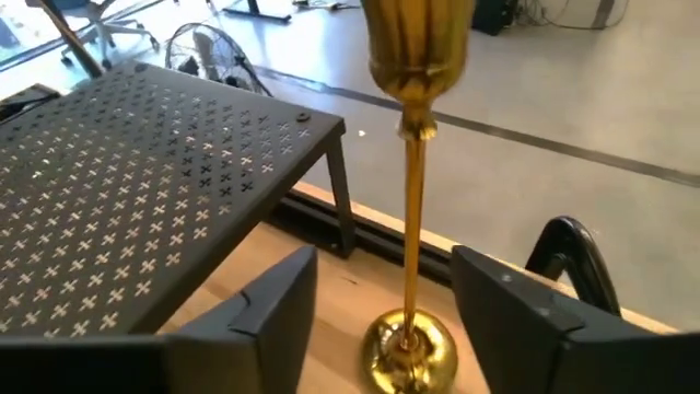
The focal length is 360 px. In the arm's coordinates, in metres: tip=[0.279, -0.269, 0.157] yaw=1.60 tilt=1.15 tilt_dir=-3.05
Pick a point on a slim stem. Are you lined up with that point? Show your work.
Slim stem: pixel (415, 220)
Spot straight below the gripper: (395, 301)
Gap right in the picture ≈ 0.008 m
Gap up in the picture ≈ 0.016 m
Picture right, in the arm's axes = (cos(yaw), sin(yaw)) = (cos(1.60), sin(1.60)) = (-0.029, 1.000)
Picture up, in the arm's axes = (-sin(yaw), cos(yaw)) = (-1.000, -0.029)
Move = gap right * picture right + gap up * picture up = 0.008 * (-0.029, 1.000) + 0.016 * (-1.000, -0.029) = (-0.016, 0.008) m
Goal = tip + move = (0.279, -0.269) + (-0.016, 0.008) = (0.263, -0.261) m
Length of the move = sqrt((-0.016)^2 + 0.008^2) = 0.018 m
Lined up (within 0.02 m)? 0.018 < 0.02, so yes
